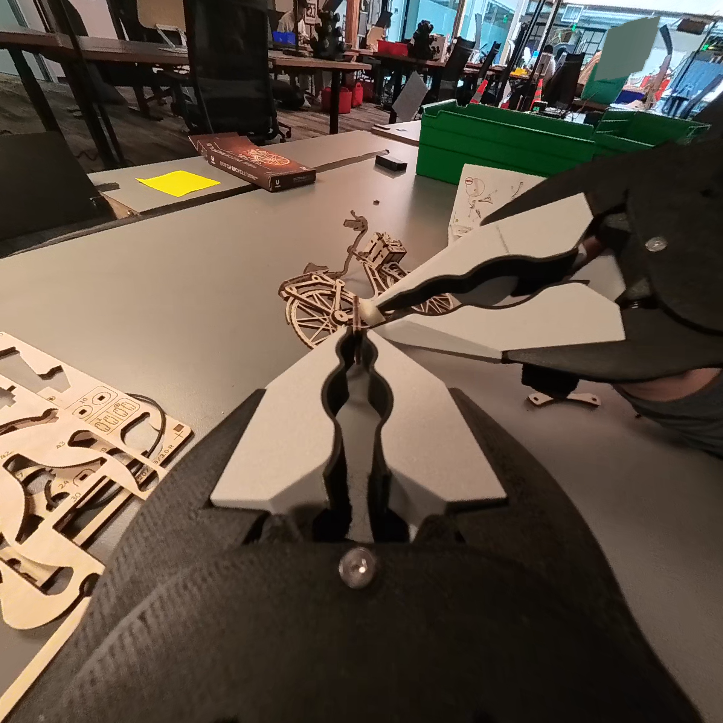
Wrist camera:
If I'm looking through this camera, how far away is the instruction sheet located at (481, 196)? 42.1 centimetres.
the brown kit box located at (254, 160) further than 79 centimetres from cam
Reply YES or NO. NO.
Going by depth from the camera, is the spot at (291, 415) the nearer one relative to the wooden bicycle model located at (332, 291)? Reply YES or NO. YES.
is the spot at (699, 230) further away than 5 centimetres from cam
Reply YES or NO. YES.
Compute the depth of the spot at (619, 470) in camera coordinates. 19.3 centimetres.
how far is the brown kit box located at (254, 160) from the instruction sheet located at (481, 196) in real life 35.1 centimetres.
